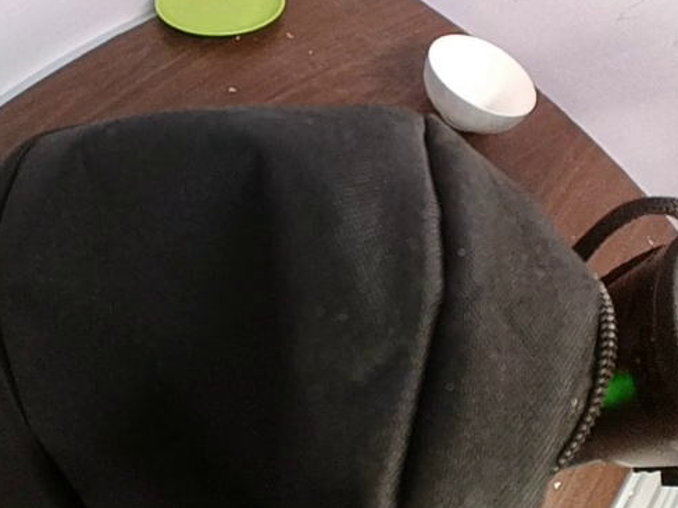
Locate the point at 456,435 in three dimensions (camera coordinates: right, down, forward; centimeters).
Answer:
(1.8, 2.6, 6.3)

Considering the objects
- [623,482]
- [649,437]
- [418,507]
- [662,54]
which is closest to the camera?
[418,507]

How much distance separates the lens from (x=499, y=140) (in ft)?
1.610

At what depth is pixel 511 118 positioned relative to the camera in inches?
16.71

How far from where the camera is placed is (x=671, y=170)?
1.719 ft

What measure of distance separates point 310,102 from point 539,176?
258 mm

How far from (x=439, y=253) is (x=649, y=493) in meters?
0.461

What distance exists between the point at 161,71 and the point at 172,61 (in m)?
0.019

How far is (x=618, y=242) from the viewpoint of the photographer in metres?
0.469

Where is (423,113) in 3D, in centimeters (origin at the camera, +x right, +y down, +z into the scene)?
(9.0, -15.1, 48.1)

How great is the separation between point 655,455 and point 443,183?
0.258 feet

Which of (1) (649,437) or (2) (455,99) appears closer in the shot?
(1) (649,437)

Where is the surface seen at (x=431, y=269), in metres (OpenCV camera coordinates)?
(0.014, 0.002, 0.070)

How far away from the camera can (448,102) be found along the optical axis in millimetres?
432

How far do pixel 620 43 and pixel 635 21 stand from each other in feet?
0.127

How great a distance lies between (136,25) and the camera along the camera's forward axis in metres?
0.465

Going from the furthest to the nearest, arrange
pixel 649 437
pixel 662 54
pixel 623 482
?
pixel 662 54 → pixel 623 482 → pixel 649 437

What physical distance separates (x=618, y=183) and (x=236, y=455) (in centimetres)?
58.8

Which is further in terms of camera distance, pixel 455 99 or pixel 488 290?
pixel 455 99

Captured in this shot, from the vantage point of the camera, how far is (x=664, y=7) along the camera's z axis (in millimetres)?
417

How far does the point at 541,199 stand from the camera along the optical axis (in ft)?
1.530

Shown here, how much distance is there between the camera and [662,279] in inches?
3.08

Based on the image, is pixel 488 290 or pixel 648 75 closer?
pixel 488 290
